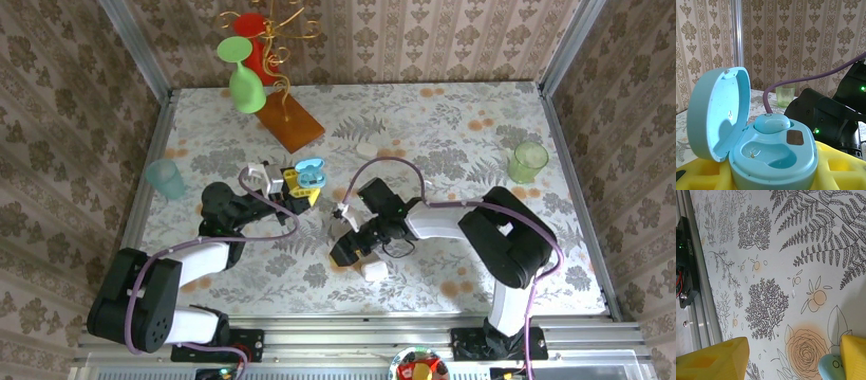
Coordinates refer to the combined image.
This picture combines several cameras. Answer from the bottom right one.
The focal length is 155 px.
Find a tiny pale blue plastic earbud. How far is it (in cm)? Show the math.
Position in the image: (831, 367)
Edge pixels: (818, 370), (842, 365)
Apparent size = √((842 − 818)² + (370 − 365)²) = 25 px
Real size ≈ 1.5 cm
Depth = focal length × real size / apparent size = 155 × 1.5 / 25 = 9.3 cm
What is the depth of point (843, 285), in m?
0.102
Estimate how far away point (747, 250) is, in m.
0.177
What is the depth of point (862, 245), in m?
0.096
